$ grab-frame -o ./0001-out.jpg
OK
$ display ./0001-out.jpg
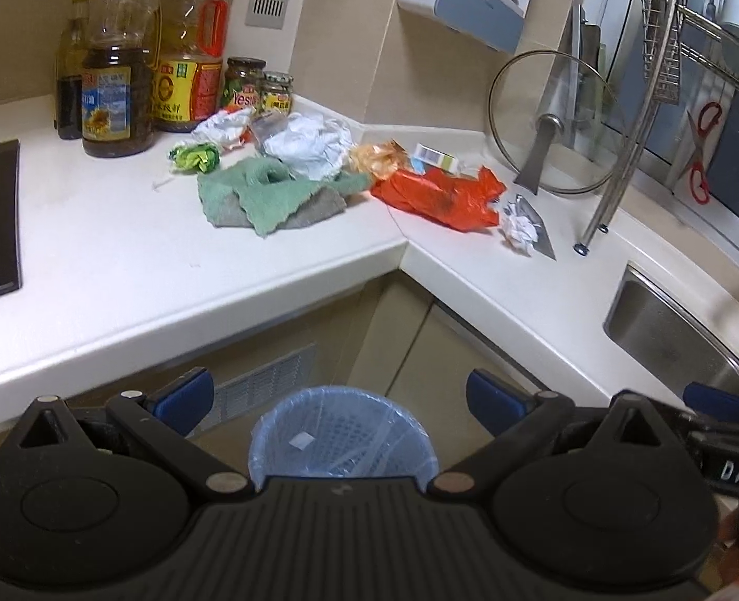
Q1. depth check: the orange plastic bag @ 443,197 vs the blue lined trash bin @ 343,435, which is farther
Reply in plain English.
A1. Ranking the orange plastic bag @ 443,197 and the blue lined trash bin @ 343,435 by depth, the farther comes out as the blue lined trash bin.

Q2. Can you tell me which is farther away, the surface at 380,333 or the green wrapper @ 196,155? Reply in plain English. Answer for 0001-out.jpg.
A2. Between the surface at 380,333 and the green wrapper @ 196,155, the one lying at greater depth is the surface at 380,333.

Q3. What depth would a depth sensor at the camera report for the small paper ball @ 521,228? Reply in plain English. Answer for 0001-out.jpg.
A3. Relative to the camera, the small paper ball @ 521,228 sits at a depth of 48.3 cm.

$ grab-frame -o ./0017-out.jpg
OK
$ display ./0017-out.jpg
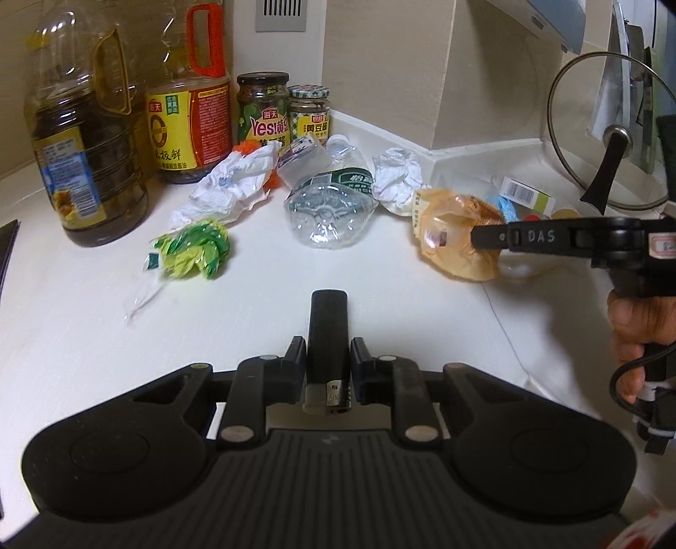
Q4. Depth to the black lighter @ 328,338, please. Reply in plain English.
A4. The distance from the camera to the black lighter @ 328,338 is 15.4 cm.

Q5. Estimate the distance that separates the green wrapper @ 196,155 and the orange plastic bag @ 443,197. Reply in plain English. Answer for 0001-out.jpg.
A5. The vector from the green wrapper @ 196,155 to the orange plastic bag @ 443,197 has a length of 30.2 cm.

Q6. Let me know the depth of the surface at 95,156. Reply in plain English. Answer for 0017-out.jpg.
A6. The camera is separated from the surface at 95,156 by 21.0 cm.

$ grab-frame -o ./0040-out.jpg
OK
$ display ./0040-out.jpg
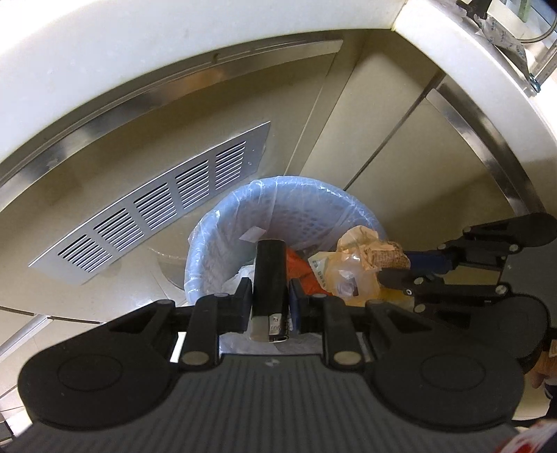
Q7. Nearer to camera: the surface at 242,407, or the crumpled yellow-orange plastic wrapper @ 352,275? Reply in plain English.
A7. Between the surface at 242,407 and the crumpled yellow-orange plastic wrapper @ 352,275, the one more in the foreground is the surface at 242,407.

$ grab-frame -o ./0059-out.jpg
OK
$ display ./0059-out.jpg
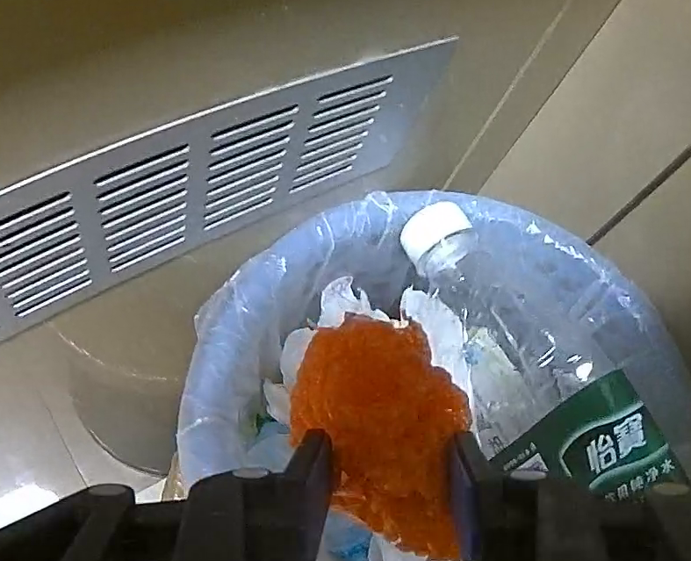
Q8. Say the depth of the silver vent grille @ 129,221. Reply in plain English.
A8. Measured from the camera, the silver vent grille @ 129,221 is 20.0 cm away.

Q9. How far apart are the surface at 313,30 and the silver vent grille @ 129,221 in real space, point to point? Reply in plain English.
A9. The segment joining the surface at 313,30 and the silver vent grille @ 129,221 has a length of 8.3 cm.

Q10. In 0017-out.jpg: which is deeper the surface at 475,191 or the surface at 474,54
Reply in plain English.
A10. Of the surface at 475,191 and the surface at 474,54, the one farther from the camera is the surface at 475,191.

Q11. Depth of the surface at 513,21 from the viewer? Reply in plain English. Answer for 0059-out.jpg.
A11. The surface at 513,21 is at a depth of 22.2 cm.

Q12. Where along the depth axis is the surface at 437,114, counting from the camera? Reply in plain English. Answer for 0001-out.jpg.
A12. The surface at 437,114 has a depth from the camera of 69.6 cm.

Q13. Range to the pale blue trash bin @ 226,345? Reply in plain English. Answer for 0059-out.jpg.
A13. The depth of the pale blue trash bin @ 226,345 is 25.4 cm.

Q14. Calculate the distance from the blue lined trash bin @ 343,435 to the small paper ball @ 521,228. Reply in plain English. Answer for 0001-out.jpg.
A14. distance from the blue lined trash bin @ 343,435 to the small paper ball @ 521,228 is roughly 39.8 cm

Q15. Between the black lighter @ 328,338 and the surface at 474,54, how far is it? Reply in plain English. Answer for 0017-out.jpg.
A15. distance from the surface at 474,54 to the black lighter @ 328,338 is roughly 34.9 cm

